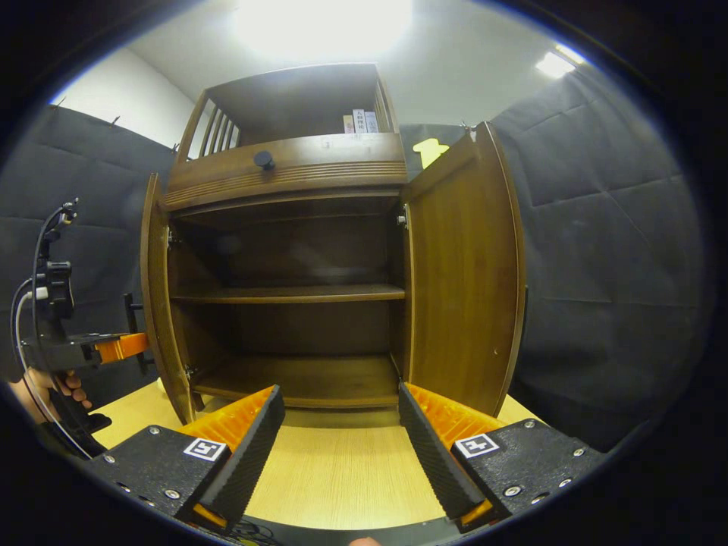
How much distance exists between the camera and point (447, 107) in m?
1.33

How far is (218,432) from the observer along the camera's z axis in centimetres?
7.3

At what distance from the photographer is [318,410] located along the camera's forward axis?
59.1 cm

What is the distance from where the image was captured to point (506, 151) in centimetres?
95.8

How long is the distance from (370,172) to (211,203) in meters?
0.36

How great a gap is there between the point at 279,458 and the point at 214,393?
0.26 meters

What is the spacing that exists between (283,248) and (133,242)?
3.369 feet

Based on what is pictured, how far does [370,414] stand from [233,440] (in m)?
0.63

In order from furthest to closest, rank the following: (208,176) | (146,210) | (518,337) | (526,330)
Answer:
(526,330)
(208,176)
(146,210)
(518,337)

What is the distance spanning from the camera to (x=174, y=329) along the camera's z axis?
0.42 m

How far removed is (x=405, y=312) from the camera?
20.70 inches

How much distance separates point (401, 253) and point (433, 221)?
0.18 metres

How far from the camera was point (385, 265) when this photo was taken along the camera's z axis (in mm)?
833

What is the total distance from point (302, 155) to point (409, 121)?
1.38 metres

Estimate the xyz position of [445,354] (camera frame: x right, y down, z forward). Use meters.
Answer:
(0.129, 0.141, 0.345)

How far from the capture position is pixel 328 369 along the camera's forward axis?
697 millimetres

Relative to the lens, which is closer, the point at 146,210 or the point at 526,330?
the point at 146,210

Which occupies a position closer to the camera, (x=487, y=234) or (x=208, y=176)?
(x=487, y=234)

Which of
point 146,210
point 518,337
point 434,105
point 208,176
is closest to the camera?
point 518,337

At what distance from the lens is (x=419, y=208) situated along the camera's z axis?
42.7 cm

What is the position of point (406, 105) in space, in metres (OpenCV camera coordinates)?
(0.350, -1.398, 1.372)

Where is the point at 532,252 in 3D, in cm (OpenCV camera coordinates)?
(71.7, -10.0, 84.9)

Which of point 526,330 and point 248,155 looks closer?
point 248,155
